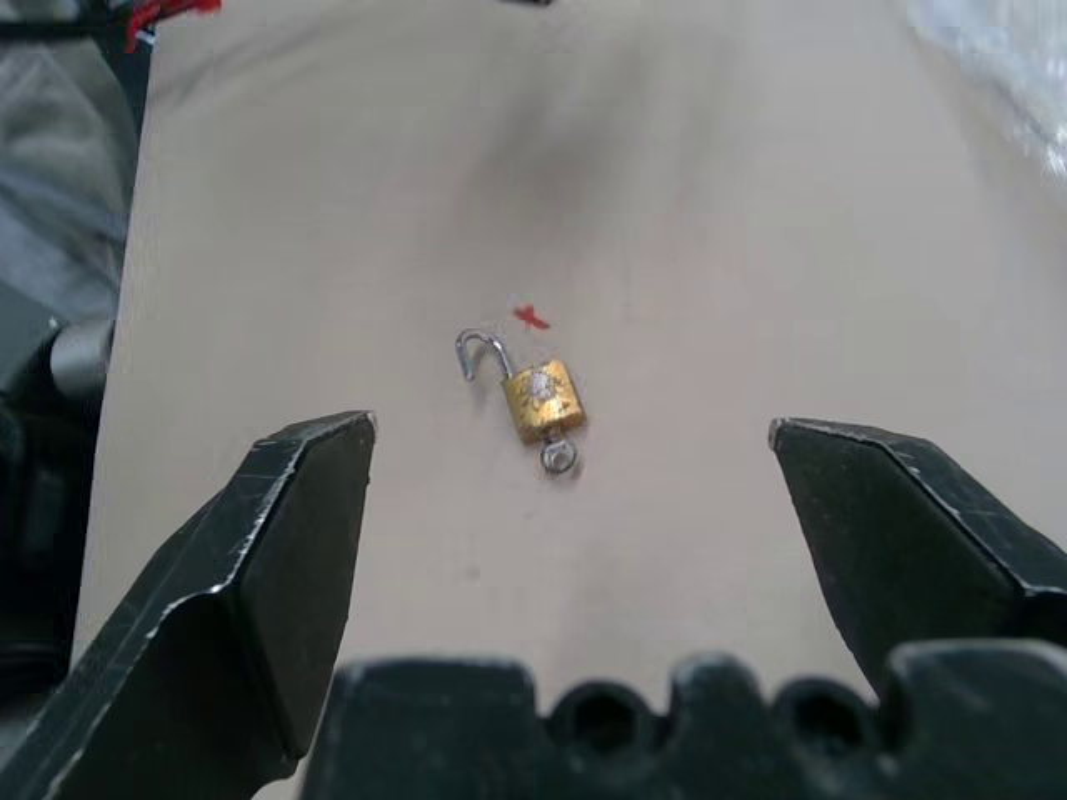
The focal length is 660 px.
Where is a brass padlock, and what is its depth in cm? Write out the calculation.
Pixel: (542, 395)
Edge pixels: (509, 406), (560, 361)
Span in the image = √((560 - 509)² + (406 - 361)²) = 68 px
Actual span ≈ 2.3 cm
Depth = focal length · actual span / span in the image = 660 · 2.3 / 68 = 22.3 cm
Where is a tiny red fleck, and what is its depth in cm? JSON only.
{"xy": [524, 312], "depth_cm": 24.8}
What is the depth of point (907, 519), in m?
0.071
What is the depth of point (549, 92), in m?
0.310
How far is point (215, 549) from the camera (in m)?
0.061
